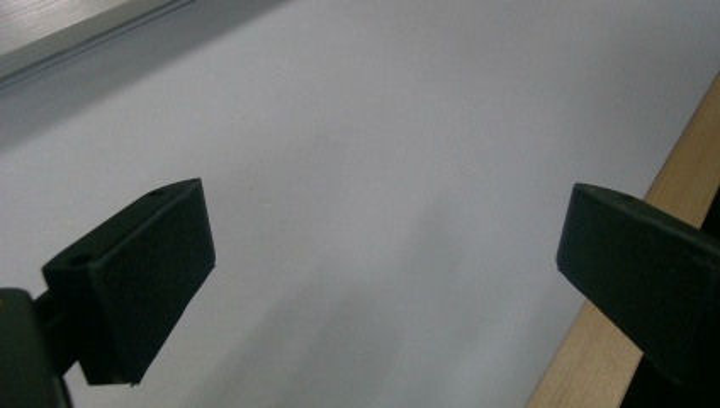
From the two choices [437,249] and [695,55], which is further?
[695,55]

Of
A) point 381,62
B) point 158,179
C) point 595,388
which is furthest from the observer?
point 381,62

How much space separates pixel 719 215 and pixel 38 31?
0.35 metres

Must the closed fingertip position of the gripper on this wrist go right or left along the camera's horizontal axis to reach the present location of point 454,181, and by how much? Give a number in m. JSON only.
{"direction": "right", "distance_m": 0.033}

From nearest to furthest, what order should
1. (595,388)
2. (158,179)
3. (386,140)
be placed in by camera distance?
(595,388) < (158,179) < (386,140)

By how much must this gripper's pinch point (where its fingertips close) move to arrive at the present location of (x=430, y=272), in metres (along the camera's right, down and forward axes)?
(0.018, 0.025, 0.033)

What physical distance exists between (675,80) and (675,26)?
63 mm

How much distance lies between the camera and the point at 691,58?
23.3 centimetres

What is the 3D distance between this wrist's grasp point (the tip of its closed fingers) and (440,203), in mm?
56

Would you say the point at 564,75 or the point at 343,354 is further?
the point at 564,75

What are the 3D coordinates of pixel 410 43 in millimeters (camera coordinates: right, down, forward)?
(30, -97, 221)

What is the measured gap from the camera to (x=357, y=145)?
17.7cm

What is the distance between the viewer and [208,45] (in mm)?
209

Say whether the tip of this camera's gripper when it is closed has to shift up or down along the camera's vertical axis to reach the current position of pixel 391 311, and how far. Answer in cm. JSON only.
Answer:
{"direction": "down", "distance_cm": 3.8}

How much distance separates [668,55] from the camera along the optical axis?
0.23 meters

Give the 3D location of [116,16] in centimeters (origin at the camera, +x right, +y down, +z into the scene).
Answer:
(-13.3, -10.3, 20.0)

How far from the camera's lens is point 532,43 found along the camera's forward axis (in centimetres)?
22.9

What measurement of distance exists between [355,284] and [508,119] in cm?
12.1

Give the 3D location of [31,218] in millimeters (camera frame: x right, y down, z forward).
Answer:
(-132, 6, 146)

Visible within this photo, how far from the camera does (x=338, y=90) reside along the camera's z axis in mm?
196

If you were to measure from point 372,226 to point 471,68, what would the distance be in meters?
0.12

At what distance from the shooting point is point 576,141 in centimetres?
18.7

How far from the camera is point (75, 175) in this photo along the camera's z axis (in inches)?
6.22

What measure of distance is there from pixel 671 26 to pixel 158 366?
0.35m

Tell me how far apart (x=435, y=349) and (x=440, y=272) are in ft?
0.10

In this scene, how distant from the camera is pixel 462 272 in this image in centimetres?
14.5

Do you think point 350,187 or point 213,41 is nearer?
point 350,187
